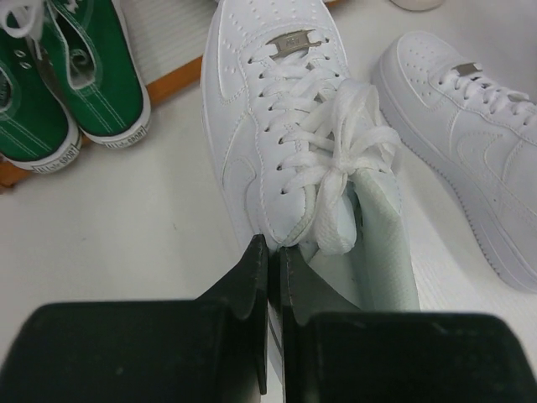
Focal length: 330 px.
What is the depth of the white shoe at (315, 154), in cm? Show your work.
Real span ≈ 8.4 cm
Opposite edges: (214, 166), (397, 145)
Span in pixels = sqrt((397 - 214)^2 + (166 - 145)^2) = 184 px
Distance from the camera = focal length * real span / span in pixels = 330 * 8.4 / 184 = 15.1 cm
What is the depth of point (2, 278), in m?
0.30
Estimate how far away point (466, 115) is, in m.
0.27
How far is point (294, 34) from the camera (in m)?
0.18
